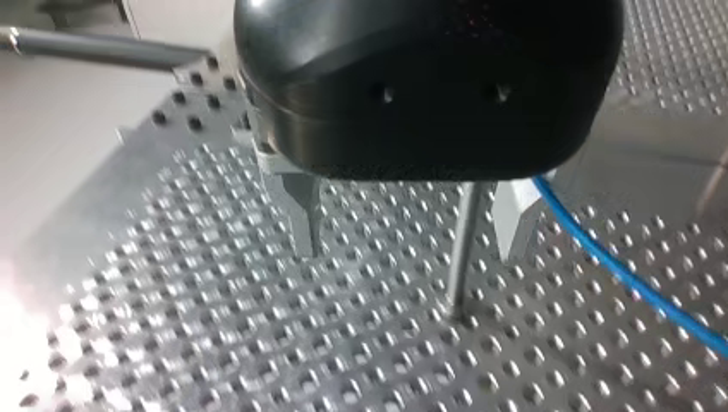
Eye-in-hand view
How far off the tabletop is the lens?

224 millimeters

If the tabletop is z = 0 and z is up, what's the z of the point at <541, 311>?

0 millimeters

